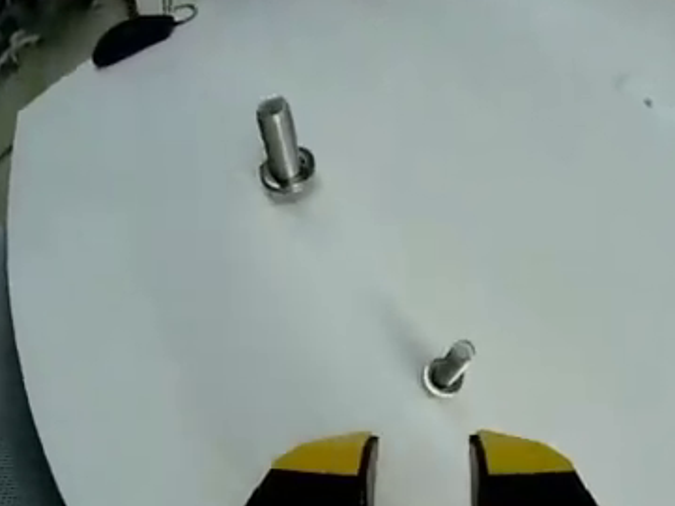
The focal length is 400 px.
- deeper object, the point at (x=642, y=295) vs the point at (x=111, y=73): point at (x=111, y=73)
- the larger stud at (x=277, y=148) z distance from camera (centimetres): 21.5
- the white tabletop at (x=674, y=281) camera depth (centimetres): 19.6
- depth at the point at (x=333, y=170) (centimetres): 25.8
- lens-to-point at (x=214, y=251) distance (centimetres): 23.6
- shallower of the point at (x=215, y=430) and the point at (x=619, y=49): point at (x=215, y=430)
